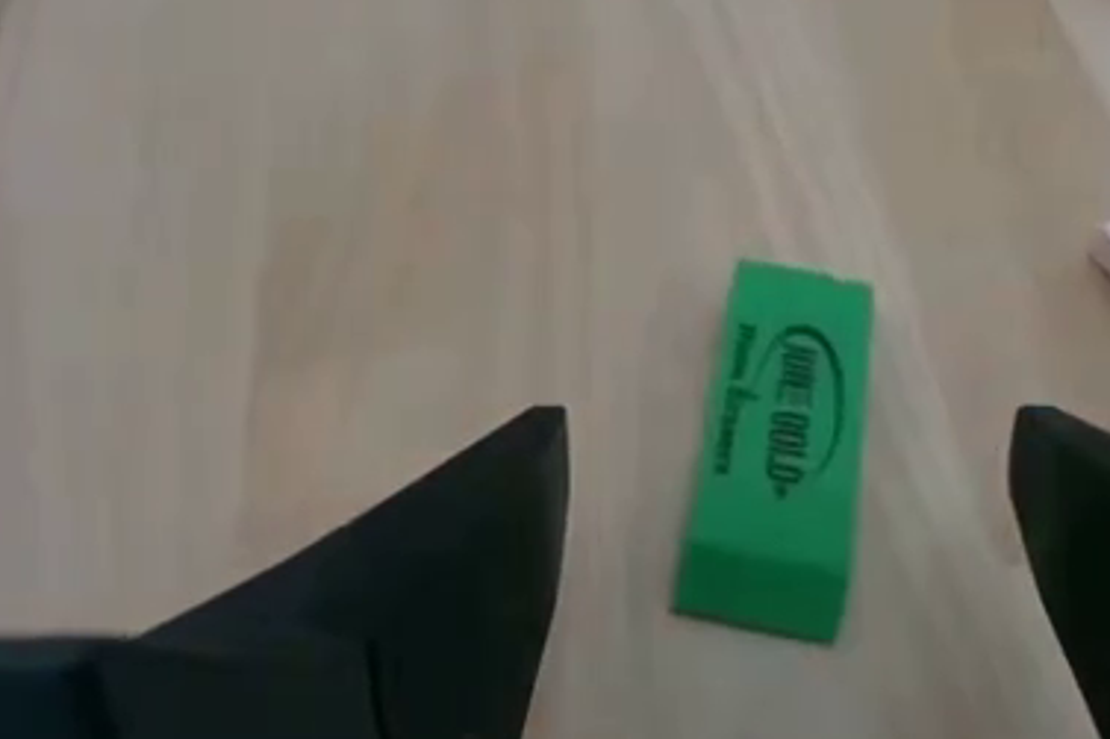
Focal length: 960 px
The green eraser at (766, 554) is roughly 1.9 cm across.
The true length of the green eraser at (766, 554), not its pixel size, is 4.7 cm.
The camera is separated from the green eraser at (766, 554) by 11.1 cm.
